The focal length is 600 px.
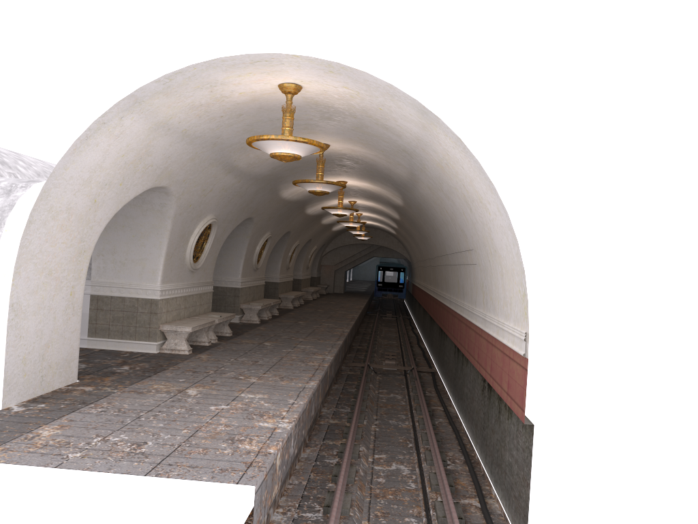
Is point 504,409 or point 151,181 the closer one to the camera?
point 504,409

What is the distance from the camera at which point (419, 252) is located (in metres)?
23.7

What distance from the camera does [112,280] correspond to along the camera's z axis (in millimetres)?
10998

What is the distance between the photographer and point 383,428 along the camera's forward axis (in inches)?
436

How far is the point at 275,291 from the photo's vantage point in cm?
2291

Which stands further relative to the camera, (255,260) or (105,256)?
(255,260)

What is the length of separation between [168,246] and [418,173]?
4.67 metres

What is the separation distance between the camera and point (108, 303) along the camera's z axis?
11.0 m

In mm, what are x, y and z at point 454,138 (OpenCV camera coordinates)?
(1130, -1327, 6485)

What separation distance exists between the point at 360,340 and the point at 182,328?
12.6 metres

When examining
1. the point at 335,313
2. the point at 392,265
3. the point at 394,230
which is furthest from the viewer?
the point at 392,265

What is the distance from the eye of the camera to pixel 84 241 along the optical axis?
7.95m

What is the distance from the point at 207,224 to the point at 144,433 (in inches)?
263

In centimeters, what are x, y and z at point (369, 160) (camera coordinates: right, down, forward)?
(41, -200, 1194)

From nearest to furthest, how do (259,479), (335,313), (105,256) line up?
(259,479)
(105,256)
(335,313)

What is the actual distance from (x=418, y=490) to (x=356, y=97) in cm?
520

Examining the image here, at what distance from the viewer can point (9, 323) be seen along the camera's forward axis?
6.63 meters

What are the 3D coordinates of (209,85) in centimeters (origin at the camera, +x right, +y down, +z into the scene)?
(-166, -210, 721)

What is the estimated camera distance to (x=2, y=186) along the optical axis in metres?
9.02

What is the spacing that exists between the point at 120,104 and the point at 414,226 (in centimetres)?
1300

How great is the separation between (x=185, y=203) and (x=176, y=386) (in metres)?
3.70

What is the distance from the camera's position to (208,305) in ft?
46.0
